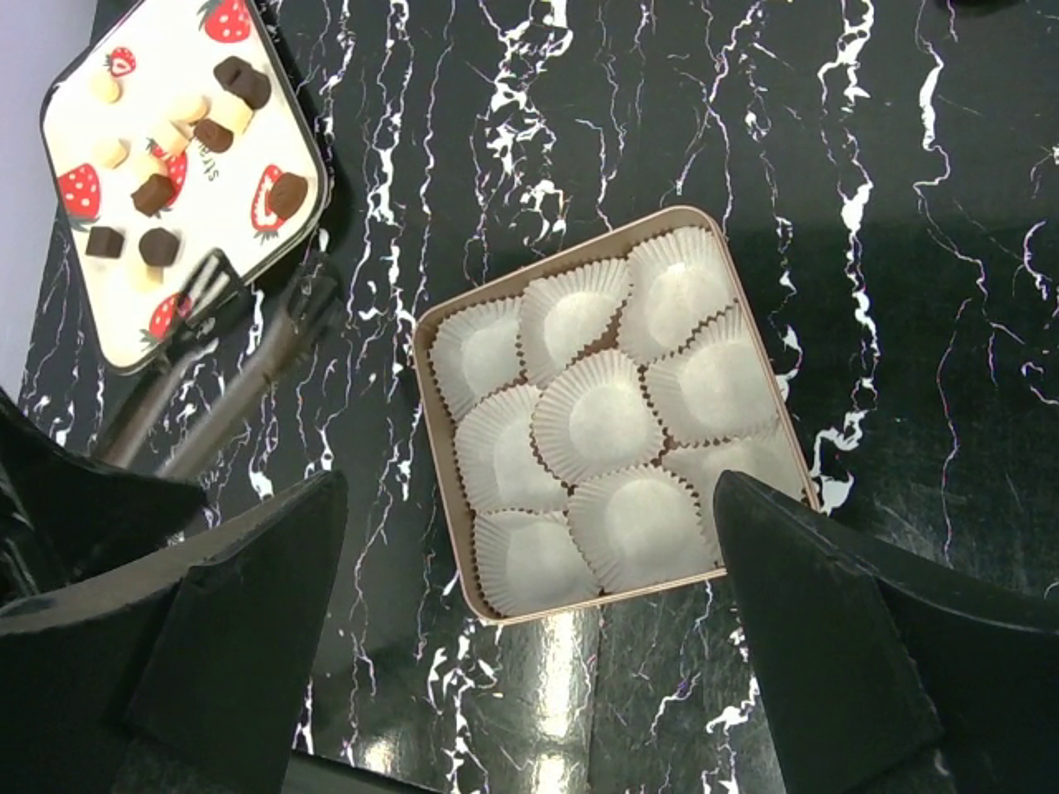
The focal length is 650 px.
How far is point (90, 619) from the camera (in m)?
0.068
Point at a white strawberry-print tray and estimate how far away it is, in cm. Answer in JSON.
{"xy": [162, 50], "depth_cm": 60.7}
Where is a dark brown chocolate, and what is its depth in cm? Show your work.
Position in the image: (288, 194)
Edge pixels: (277, 215), (297, 176)
Size in the image = sqrt((297 - 277)^2 + (215 - 176)^2) = 44 px
Physical size: about 3.4 cm
Distance = focal length * physical size / size in the image = 650 * 3.4 / 44 = 50.2 cm
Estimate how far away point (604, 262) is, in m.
0.374
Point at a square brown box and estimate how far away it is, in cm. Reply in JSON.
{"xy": [616, 243], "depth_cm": 36.4}
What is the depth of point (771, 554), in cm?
11.2
